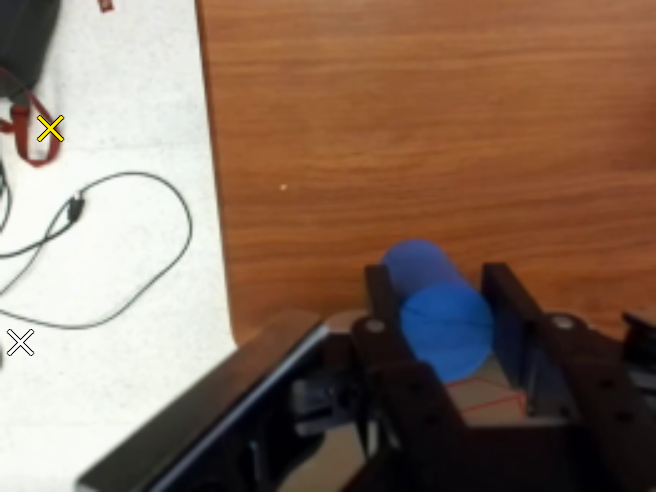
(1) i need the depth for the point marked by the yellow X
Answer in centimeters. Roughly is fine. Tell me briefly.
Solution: Maybe 103 centimetres.
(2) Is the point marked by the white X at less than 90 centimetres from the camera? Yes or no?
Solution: no
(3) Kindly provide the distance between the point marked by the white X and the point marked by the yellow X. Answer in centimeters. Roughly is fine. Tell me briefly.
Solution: Straight line: 45 centimetres.
